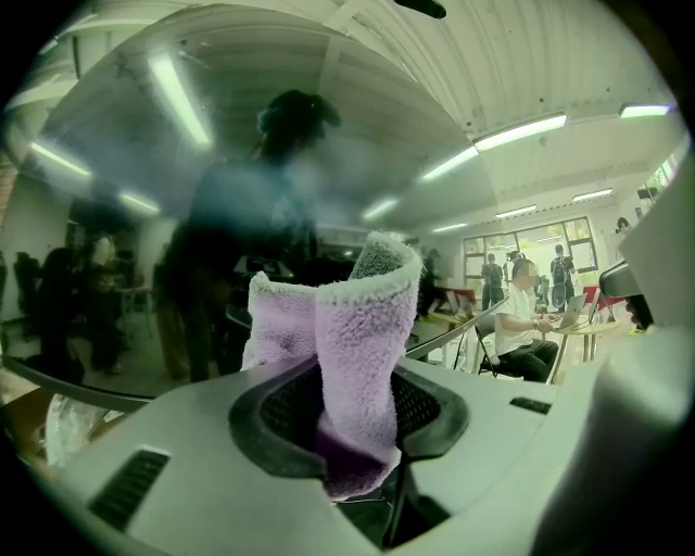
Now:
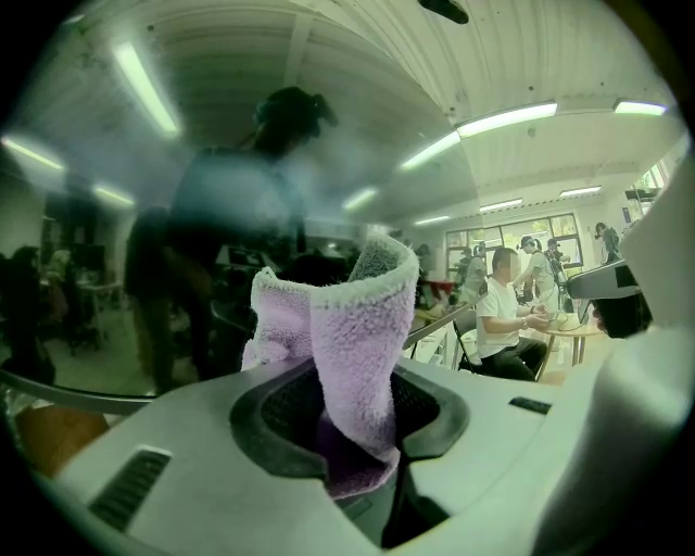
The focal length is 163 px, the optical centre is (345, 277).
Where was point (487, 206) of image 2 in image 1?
[502, 213]
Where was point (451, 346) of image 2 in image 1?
[472, 348]
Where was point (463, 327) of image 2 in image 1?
[483, 330]
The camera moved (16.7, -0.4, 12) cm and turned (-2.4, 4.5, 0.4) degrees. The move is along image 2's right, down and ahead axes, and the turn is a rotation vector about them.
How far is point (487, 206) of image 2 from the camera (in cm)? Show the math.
Same point in image 1: (502, 213)
Lens distortion: too large to triangulate
Depth by eye ≈ 284.5 cm
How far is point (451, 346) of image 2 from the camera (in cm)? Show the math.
Same point in image 1: (472, 348)
Lens distortion: too large to triangulate
Depth by eye ≈ 149.6 cm
